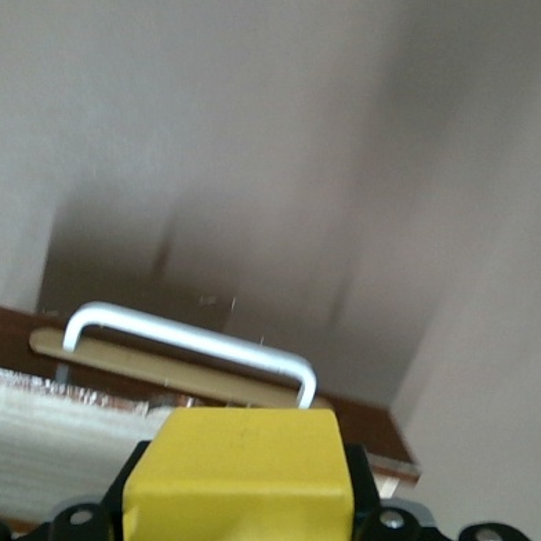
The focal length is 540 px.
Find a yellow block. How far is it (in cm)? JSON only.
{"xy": [238, 497], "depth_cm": 11.9}
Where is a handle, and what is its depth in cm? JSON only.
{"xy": [97, 313], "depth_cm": 33.1}
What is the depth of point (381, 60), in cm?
43.4
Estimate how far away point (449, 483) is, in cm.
59.9
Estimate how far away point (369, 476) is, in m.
0.134
